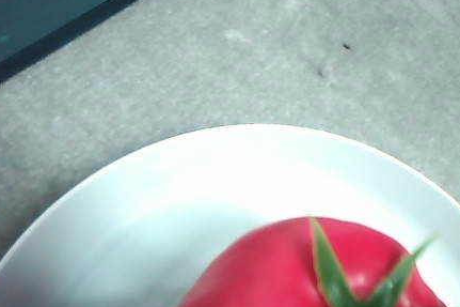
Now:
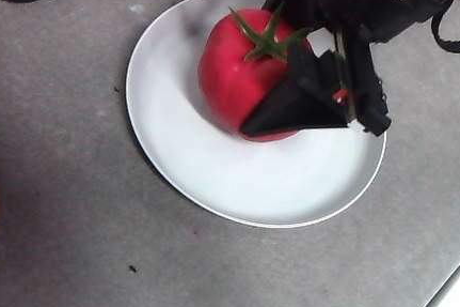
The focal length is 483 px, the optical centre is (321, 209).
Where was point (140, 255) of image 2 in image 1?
out of view
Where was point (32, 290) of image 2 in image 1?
out of view
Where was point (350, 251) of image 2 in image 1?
out of view
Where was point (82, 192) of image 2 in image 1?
out of view
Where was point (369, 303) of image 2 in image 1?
out of view
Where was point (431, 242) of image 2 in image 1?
out of view
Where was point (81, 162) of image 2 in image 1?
out of view
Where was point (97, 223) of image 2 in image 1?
out of view
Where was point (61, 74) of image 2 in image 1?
out of view
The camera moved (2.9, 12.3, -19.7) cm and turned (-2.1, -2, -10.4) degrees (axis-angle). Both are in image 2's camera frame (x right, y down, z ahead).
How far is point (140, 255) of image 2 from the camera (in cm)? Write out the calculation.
In image 1: out of view, so can't triangulate
Estimated depth ~ 29.9 cm
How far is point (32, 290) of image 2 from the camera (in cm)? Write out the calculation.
In image 1: out of view, so can't triangulate
Estimated depth ~ 27.2 cm
